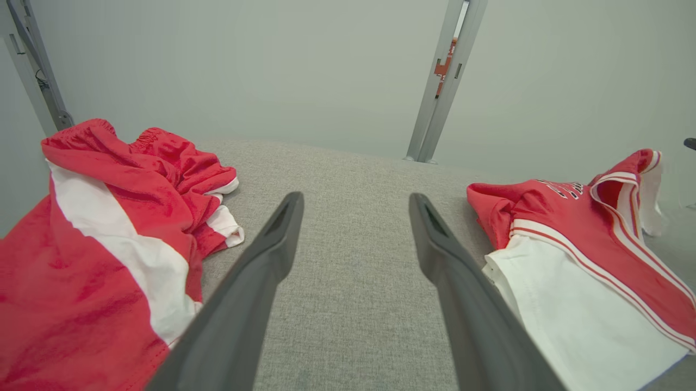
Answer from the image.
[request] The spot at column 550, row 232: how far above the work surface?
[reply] It's 0.043 metres up.
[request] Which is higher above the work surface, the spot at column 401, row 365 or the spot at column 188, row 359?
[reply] The spot at column 188, row 359 is higher.
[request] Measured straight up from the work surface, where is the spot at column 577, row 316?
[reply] It's 0.020 metres up.
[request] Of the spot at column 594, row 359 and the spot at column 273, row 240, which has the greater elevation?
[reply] The spot at column 273, row 240 is higher.
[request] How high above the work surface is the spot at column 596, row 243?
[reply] It's 0.040 metres up.
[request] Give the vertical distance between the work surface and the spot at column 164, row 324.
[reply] It's 0.019 metres up.
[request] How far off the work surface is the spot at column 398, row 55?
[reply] Its height is 0.100 metres.
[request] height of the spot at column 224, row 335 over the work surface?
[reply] Its height is 0.123 metres.
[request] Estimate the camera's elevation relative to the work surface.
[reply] It's 0.188 metres up.
